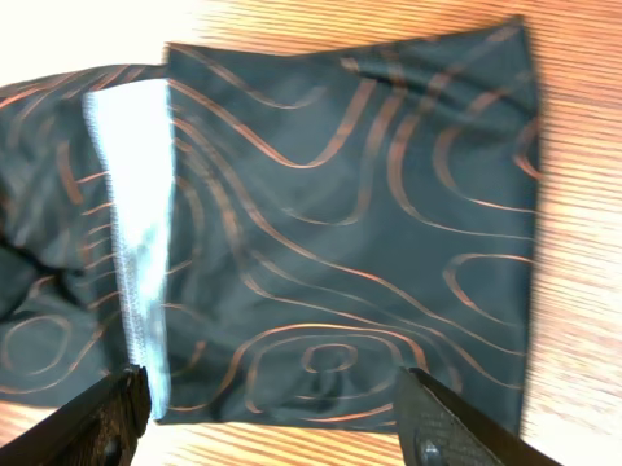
How far are the gripper fingertips from the black garment seen at (350,247)?
(1) 112 mm
(2) 234 mm
(1) 112 mm
